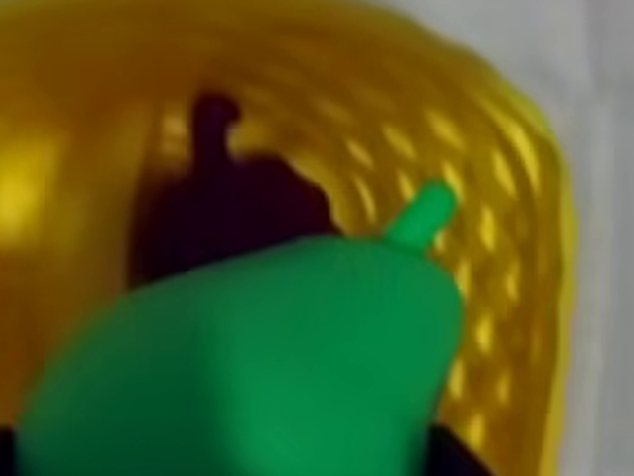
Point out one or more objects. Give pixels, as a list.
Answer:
- pear (243, 401)

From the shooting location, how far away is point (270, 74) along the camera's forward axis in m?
0.25

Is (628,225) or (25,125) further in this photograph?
(628,225)

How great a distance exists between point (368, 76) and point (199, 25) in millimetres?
50

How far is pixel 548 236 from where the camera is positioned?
0.719 feet

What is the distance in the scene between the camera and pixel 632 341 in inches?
13.14

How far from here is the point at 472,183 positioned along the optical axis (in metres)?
0.24

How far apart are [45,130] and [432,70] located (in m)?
0.12

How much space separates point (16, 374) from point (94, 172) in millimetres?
69

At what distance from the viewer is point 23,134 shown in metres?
0.26

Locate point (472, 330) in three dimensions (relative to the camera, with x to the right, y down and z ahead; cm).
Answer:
(4.5, 2.7, 24.8)

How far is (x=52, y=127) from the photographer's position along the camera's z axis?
10.25 inches

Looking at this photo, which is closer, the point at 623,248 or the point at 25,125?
the point at 25,125

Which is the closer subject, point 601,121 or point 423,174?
point 423,174

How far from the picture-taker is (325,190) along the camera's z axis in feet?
0.89

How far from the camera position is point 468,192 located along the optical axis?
9.70 inches

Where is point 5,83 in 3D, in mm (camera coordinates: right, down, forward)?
(-83, -42, 220)

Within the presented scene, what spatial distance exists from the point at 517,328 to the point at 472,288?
2.3cm
